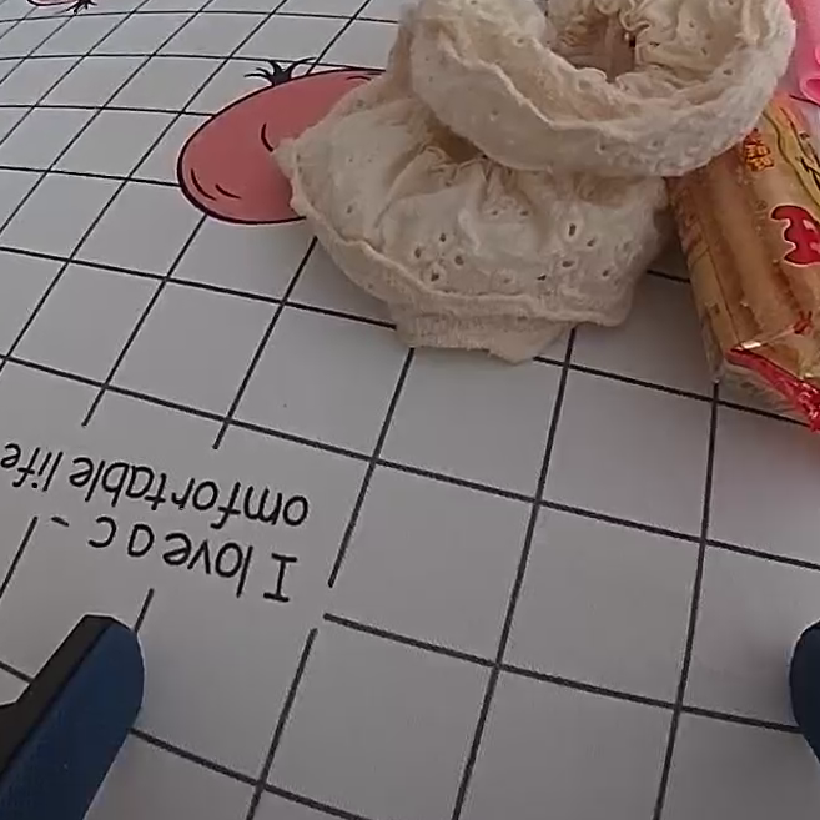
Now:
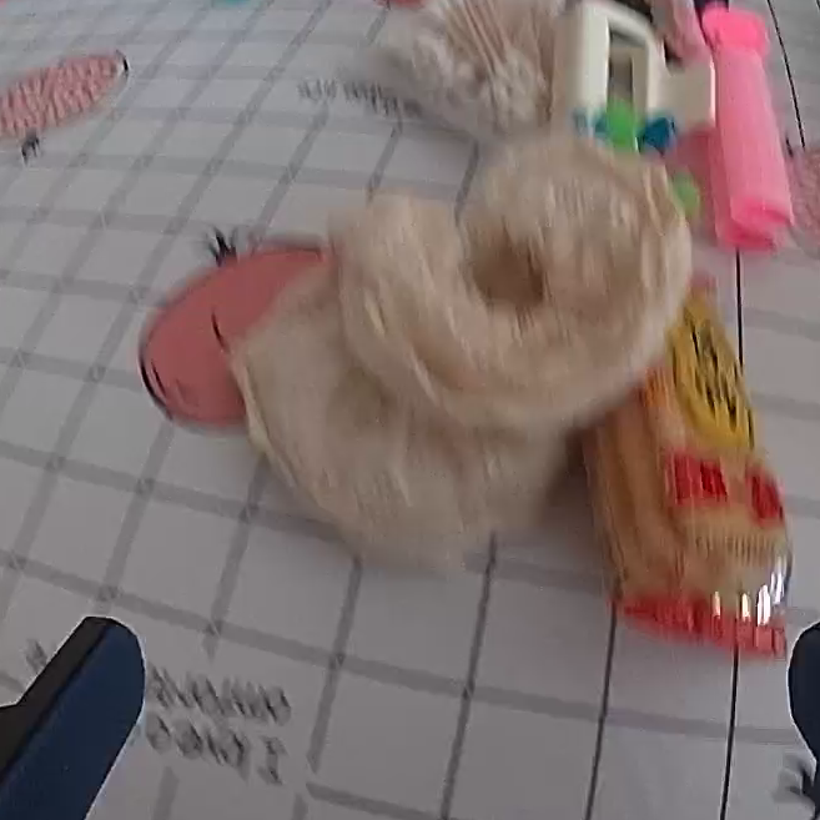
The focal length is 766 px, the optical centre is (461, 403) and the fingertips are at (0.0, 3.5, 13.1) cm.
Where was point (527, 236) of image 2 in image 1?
out of view
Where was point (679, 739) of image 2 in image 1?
[796, 571]
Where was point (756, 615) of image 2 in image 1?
out of view
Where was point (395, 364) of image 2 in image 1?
[474, 85]
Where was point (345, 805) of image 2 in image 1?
[369, 637]
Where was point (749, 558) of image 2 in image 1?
out of view
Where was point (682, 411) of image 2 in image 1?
[792, 183]
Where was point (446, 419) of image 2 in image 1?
[527, 161]
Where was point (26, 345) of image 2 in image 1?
[56, 164]
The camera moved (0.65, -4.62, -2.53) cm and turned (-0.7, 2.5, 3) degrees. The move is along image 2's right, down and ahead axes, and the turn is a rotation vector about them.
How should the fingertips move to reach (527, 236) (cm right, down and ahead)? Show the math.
Match in image 1: out of view, so can't triangulate
Depth ≈ 16.0 cm
Right of the camera = (x − centre x) × depth / focal length = (527 − 461) × 16.0 / 766 = 1.4 cm
Down from the camera = (y − centre y) × depth / focal length = (236 − 403) × 16.0 / 766 = -3.5 cm
Offset = (right, down, depth) − fingertips = (1.4, -3.5, 16.0) − (0.0, 3.5, 13.1) = (1.4, -7.0, 2.9) cm
Is that point where the fingertips would close? no
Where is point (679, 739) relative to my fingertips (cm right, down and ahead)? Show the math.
Match in image 1: (796, 571)
Lens distortion: too large to triangulate
Depth ≈ 14.8 cm
Right of the camera ≈ 4.7 cm
Down from the camera ≈ 7.2 cm
Offset = (right, down, depth) − fingertips = (4.7, 7.2, 14.8) − (0.0, 3.5, 13.1) = (4.7, 3.7, 1.7) cm
Is that point where the fingertips would close? no
